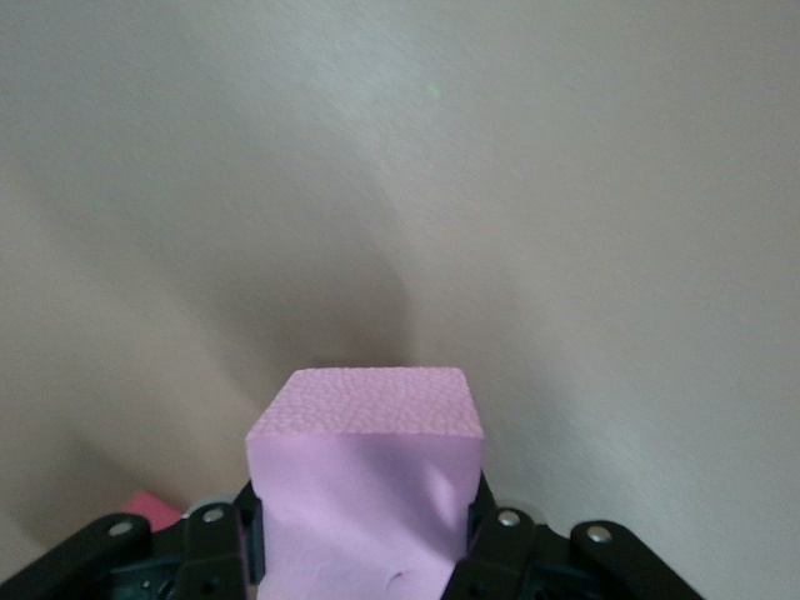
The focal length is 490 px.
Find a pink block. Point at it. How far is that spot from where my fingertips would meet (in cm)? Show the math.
Where the fingertips would meet: pixel (373, 488), depth ≈ 16.4 cm
Pink block: pixel (365, 455), depth ≈ 12.2 cm
Ahead = object depth - fingertip depth = 12.2 - 16.4 = -4.2 cm
Right of the fingertips ≈ 0.1 cm
Down from the fingertips ≈ -2.4 cm
Total distance = sqrt(ahead^2 + right^2 + down^2) = sqrt((-4.2)^2 + 0.1^2 + (-2.4)^2) = 4.8 cm
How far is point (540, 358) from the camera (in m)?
0.216
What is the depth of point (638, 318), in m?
0.213
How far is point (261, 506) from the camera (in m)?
0.126
